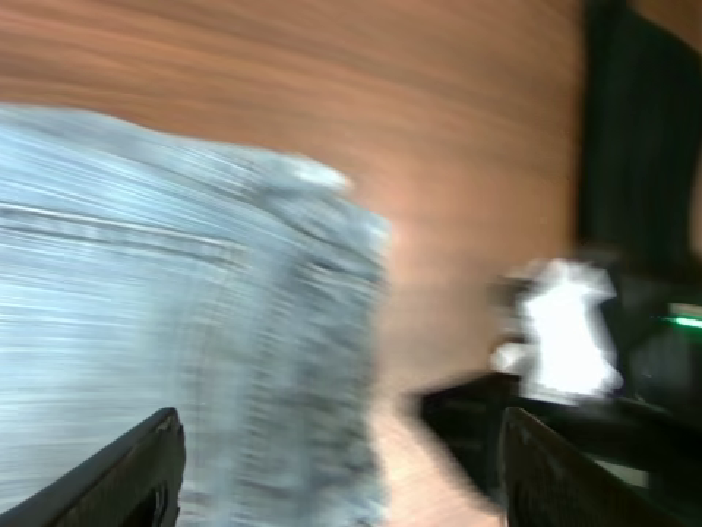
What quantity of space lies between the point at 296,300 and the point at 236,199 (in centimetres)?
7.5

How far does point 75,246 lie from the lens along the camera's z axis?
0.232 m

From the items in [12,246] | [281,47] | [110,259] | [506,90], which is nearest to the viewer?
[12,246]

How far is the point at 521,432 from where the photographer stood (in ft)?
0.280

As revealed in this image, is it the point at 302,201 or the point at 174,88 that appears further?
the point at 302,201

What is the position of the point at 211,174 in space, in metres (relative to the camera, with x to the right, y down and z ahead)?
(-0.080, -0.051, 0.271)

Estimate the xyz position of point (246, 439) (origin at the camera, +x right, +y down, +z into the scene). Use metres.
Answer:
(-0.065, 0.109, 0.293)

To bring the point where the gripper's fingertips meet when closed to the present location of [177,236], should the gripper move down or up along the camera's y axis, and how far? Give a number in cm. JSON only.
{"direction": "up", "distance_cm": 4.9}

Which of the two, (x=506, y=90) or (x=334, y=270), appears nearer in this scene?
(x=334, y=270)

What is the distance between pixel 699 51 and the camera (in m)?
0.651

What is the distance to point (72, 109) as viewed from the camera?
0.228 metres

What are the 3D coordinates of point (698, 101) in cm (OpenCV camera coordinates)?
(48.3, -22.5, 65.8)

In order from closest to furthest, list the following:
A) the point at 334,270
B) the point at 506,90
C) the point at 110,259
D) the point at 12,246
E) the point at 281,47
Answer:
the point at 12,246 < the point at 110,259 < the point at 281,47 < the point at 334,270 < the point at 506,90

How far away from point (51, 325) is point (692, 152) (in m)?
0.771

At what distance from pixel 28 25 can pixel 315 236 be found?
18.5 centimetres

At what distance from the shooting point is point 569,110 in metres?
0.501

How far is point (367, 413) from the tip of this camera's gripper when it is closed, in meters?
0.268

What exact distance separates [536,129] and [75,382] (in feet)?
1.433

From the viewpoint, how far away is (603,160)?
51.3 centimetres

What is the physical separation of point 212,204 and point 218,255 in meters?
0.030

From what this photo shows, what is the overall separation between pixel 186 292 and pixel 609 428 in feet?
0.724

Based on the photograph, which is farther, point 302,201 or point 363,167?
point 363,167

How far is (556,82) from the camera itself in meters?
0.483

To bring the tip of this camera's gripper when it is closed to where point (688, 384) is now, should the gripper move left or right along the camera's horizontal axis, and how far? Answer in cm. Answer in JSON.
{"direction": "right", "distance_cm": 12.4}

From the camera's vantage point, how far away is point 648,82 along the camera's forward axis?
564 mm

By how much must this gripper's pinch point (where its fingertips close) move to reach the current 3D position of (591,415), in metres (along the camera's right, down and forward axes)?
(0.109, 0.034, 0.117)

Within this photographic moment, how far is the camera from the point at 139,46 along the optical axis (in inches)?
9.65
